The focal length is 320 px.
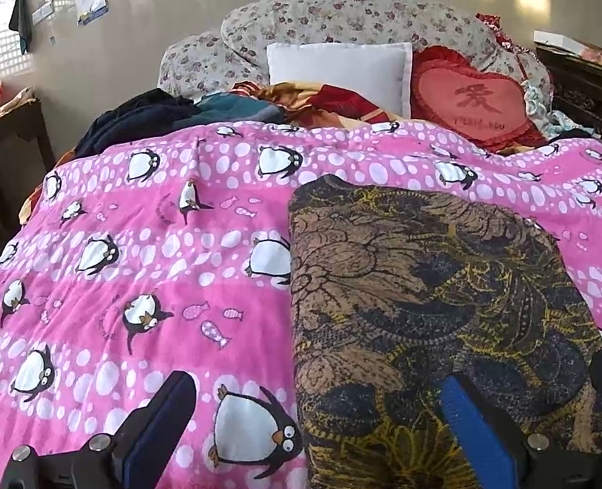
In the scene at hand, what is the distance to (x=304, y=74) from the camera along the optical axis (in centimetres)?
77.3

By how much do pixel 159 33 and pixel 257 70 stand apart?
0.646 meters

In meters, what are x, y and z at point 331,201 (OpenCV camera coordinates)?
(0.024, -0.036, 0.261)

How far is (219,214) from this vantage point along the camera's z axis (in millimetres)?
301

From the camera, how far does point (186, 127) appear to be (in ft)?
1.913

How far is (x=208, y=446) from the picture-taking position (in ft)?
0.453

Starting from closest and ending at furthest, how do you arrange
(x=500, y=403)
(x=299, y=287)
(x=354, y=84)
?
(x=500, y=403)
(x=299, y=287)
(x=354, y=84)

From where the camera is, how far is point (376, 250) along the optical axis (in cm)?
20.3

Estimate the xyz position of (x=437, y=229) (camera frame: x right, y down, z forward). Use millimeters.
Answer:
(103, -13, 226)

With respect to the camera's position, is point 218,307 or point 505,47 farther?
point 505,47

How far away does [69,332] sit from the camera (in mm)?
200

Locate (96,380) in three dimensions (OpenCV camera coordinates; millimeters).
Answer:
(-137, 84, 164)

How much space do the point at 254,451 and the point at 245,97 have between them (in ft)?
2.505

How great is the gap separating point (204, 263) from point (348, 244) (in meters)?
0.115

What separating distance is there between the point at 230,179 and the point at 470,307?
269 millimetres

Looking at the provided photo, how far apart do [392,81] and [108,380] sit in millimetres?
871

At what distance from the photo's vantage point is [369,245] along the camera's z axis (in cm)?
20.5

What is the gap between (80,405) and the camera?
15.0 centimetres

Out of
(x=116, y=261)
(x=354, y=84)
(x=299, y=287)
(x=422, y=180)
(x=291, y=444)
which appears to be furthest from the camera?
(x=354, y=84)

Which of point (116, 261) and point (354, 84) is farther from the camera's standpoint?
point (354, 84)

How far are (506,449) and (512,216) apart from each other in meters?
0.213

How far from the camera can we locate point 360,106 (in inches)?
26.55
